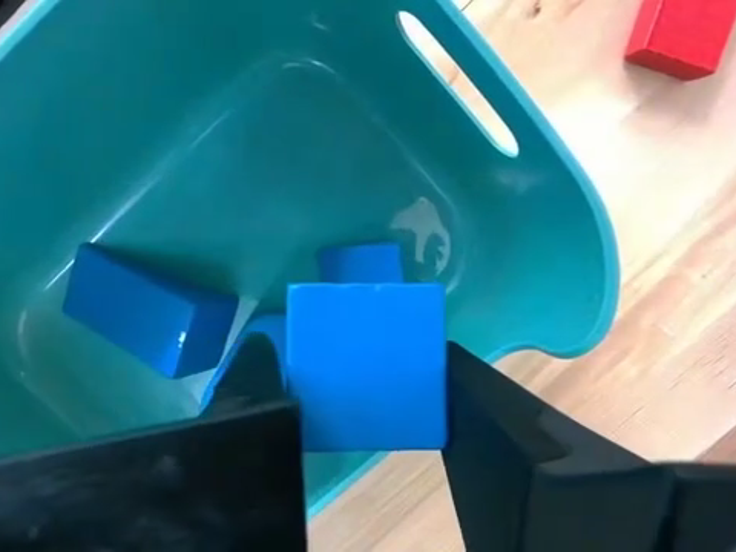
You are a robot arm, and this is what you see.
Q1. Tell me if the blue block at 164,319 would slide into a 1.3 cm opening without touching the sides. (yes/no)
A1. No.

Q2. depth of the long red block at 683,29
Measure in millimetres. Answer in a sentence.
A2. From the lens, the long red block at 683,29 is about 175 mm away.

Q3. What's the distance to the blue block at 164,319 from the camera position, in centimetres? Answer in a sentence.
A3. The z-distance from the camera to the blue block at 164,319 is 17.7 cm.

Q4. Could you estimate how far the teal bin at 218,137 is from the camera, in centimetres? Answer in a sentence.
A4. The teal bin at 218,137 has a depth from the camera of 18.7 cm.

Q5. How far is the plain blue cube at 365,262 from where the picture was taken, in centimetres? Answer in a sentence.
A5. The estimated depth of the plain blue cube at 365,262 from the camera is 17.9 cm.

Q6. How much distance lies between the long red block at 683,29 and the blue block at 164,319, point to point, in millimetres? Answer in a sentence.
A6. The segment joining the long red block at 683,29 and the blue block at 164,319 has a length of 212 mm.

